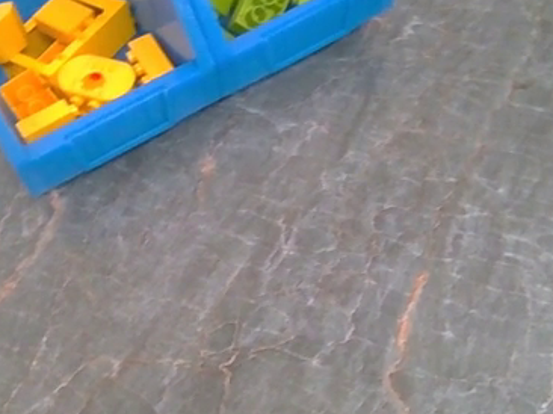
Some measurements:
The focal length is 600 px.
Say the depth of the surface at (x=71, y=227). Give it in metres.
0.409 m or so.
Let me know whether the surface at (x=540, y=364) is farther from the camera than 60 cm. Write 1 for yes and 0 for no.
0
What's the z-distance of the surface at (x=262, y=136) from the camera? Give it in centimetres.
44.5 cm, roughly.
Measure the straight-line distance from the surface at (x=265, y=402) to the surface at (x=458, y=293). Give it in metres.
Roughly 0.134 m in a straight line.
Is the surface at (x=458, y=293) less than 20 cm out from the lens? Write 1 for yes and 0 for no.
0
